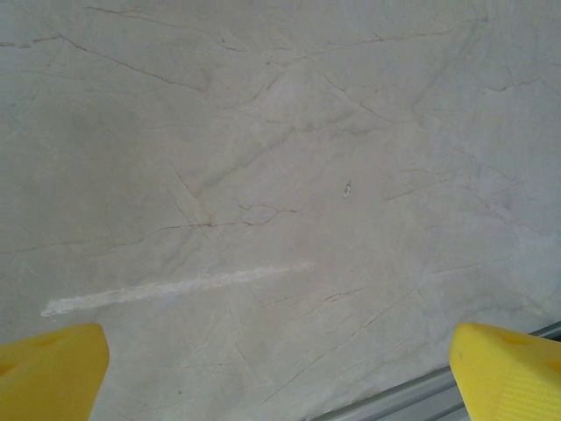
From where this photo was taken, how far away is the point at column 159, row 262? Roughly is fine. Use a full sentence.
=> Seen from the camera, the point at column 159, row 262 lies at a depth of 0.17 m.
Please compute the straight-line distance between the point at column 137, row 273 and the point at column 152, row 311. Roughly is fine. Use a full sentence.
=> Between the point at column 137, row 273 and the point at column 152, row 311, the distance is 0.02 m.
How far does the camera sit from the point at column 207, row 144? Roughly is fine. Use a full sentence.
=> In this image, the depth of the point at column 207, row 144 is roughly 0.17 m.
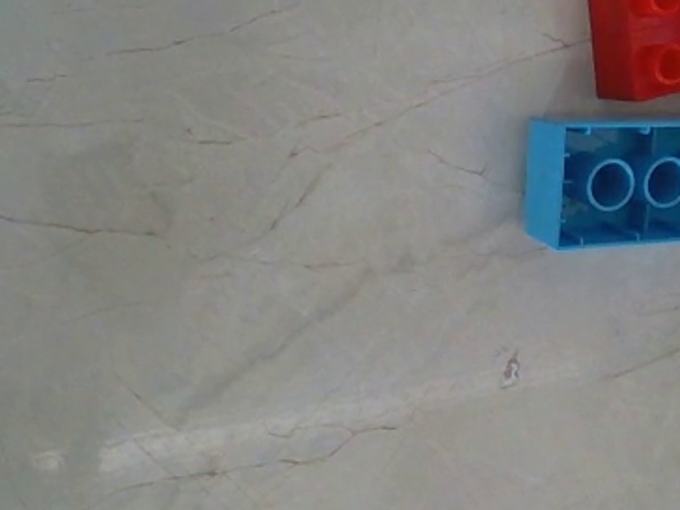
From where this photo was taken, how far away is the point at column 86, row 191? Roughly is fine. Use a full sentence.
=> Seen from the camera, the point at column 86, row 191 lies at a depth of 0.18 m.
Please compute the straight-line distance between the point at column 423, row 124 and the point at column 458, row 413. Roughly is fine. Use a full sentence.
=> Between the point at column 423, row 124 and the point at column 458, row 413, the distance is 0.08 m.
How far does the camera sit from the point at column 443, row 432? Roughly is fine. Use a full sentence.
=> In this image, the depth of the point at column 443, row 432 is roughly 0.21 m.
